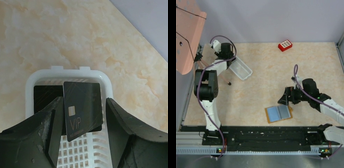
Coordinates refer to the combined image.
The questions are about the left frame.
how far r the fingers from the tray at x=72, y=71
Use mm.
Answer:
That's about 62 mm.
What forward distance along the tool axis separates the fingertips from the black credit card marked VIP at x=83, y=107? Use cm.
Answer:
1.6 cm along the approach axis.
